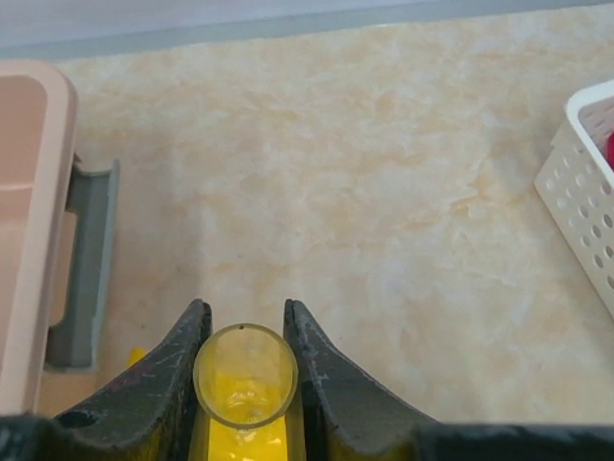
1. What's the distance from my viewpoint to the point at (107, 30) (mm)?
489 mm
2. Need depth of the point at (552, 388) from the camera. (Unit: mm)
350 mm
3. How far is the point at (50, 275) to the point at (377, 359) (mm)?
209 mm
